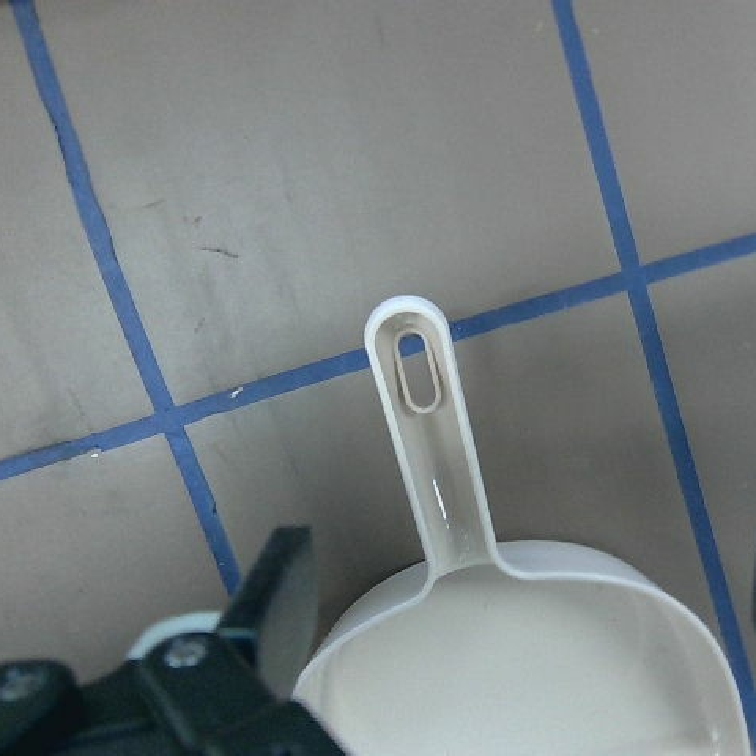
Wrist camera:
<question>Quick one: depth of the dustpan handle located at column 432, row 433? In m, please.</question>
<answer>0.358 metres</answer>
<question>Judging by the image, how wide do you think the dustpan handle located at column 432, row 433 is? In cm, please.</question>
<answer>3.8 centimetres</answer>
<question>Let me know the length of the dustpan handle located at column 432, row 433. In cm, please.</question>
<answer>13.7 centimetres</answer>
